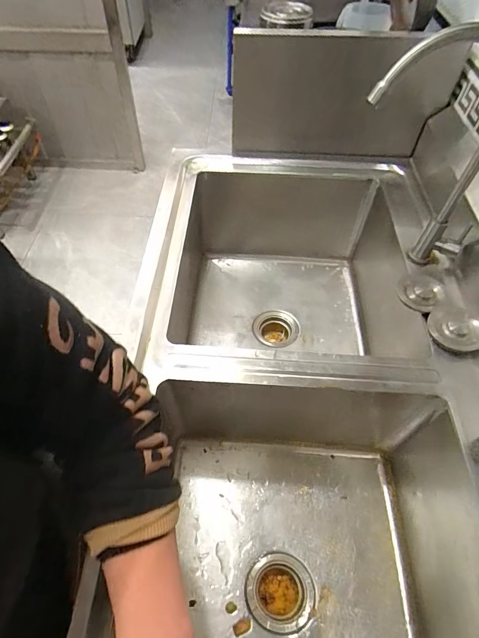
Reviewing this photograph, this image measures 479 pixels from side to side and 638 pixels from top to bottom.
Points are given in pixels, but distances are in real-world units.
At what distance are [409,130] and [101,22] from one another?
167.0 centimetres

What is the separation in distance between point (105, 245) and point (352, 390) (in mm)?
1573

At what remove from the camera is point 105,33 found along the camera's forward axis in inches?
70.19

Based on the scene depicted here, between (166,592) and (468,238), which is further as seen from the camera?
(468,238)

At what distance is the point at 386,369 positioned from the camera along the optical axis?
53.6 centimetres

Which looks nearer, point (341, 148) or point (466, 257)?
point (466, 257)

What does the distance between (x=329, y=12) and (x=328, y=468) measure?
3.901ft

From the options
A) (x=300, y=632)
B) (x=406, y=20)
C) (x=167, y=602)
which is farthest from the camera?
(x=406, y=20)

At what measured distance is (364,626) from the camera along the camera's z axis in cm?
52.6

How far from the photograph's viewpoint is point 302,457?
2.223 ft

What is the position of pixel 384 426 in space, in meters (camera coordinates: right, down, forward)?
(0.256, 0.195, 0.638)

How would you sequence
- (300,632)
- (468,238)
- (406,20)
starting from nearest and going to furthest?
(300,632) < (468,238) < (406,20)

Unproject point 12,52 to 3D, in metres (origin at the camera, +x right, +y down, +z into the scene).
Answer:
(-1.077, -1.241, 1.847)

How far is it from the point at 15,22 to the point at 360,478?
234.3 cm

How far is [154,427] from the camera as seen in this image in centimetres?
30.7

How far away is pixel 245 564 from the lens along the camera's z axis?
0.574 m

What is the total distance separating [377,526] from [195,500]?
0.328 m

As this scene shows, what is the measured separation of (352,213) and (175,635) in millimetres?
938

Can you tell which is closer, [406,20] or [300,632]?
[300,632]

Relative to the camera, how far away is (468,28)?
1.522 ft

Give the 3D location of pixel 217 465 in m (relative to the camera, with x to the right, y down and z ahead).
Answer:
(-0.044, 0.285, 0.672)

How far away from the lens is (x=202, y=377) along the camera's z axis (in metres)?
0.514

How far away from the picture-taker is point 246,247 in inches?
42.54
